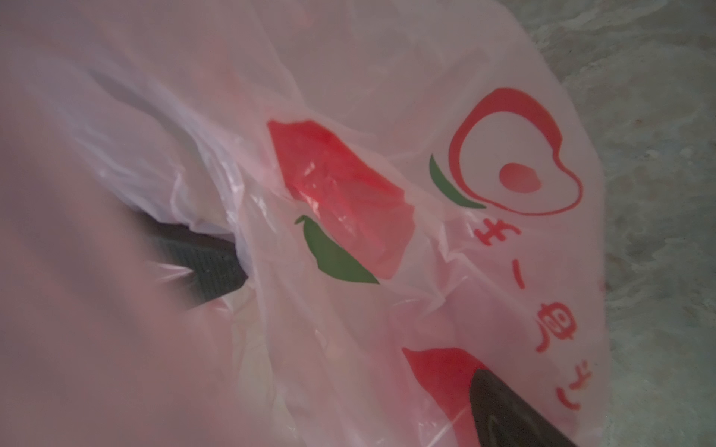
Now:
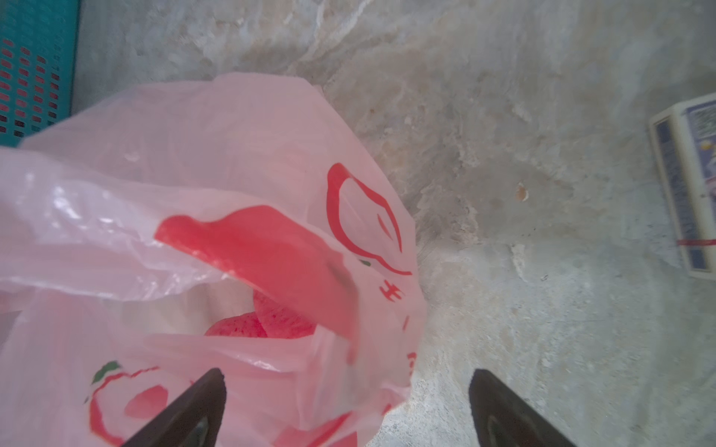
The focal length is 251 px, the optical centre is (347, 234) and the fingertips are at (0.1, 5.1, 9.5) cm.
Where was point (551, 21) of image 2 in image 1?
out of view
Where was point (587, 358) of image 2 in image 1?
out of view
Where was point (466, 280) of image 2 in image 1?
[682, 361]
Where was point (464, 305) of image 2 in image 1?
[665, 387]
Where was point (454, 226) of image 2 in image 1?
[694, 296]
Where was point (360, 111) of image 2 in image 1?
[622, 116]
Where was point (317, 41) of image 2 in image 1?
[596, 9]
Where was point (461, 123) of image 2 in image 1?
out of view
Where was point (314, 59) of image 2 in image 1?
[582, 30]
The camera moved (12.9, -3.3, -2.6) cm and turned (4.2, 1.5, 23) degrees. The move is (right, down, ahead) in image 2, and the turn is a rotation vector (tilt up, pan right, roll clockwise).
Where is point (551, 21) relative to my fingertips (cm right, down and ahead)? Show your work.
In image 1: out of view, so can't triangulate
Estimated depth ≈ 16.8 cm
Right of the camera ≈ 13.7 cm
Down from the camera ≈ -13.4 cm
From the fingertips = (right, down, depth) - fingertips = (13.7, -13.4, 16.8) - (0.1, 5.1, 9.5) = (13.6, -18.5, 7.3) cm
Between the fingers? no
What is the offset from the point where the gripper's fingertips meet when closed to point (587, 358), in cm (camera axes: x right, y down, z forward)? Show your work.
In image 1: out of view, so can't triangulate
Estimated depth ≈ 16.1 cm
Right of the camera ≈ 15.5 cm
Down from the camera ≈ 7.4 cm
From the fingertips = (right, down, depth) - fingertips = (15.5, 7.4, 16.1) - (0.1, 5.1, 9.5) = (15.4, 2.3, 6.6) cm
Between the fingers? no
